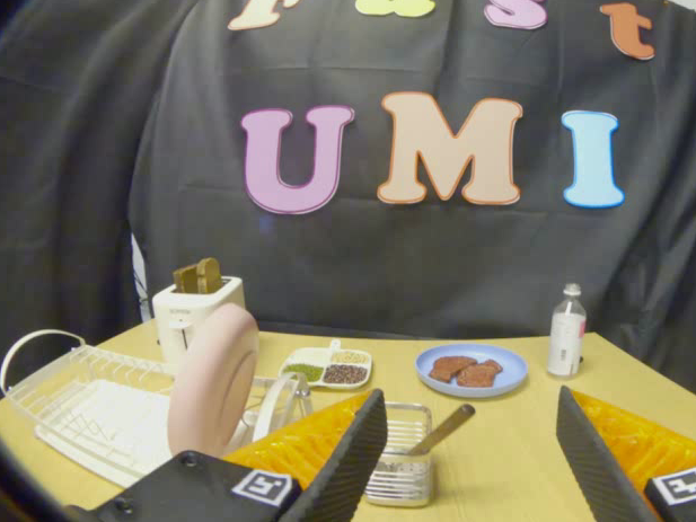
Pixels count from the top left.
Depth check: is the spot at column 628, row 193 in front of the spot at column 340, row 452 from the camera's point of view? True or false?
false
Tell me the distance from the viewpoint to the spot at column 639, row 308. [centimetres] Roughly is fine.
81
ok so the spot at column 252, row 108 and the spot at column 202, row 413, which one is further away from the camera in this shot
spot at column 252, row 108
Report the depth value at the spot at column 604, row 262. [centimetres] Roughly is fine.
81
From the camera, how far is the spot at column 354, row 0? [centimetres] Roughly is fine.
84
Length of the straight line joining the spot at column 252, row 108 and the spot at column 628, row 193? [centimetres] Roughly is fine.
109
